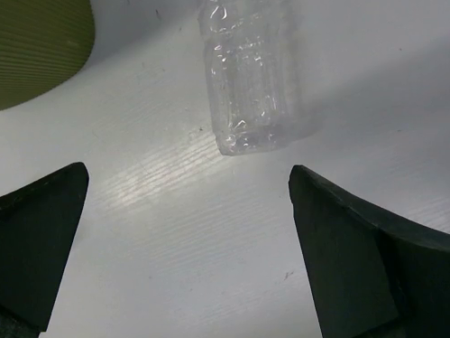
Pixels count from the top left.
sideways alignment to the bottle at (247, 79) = right 48 millimetres
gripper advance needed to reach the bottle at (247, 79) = 162 millimetres
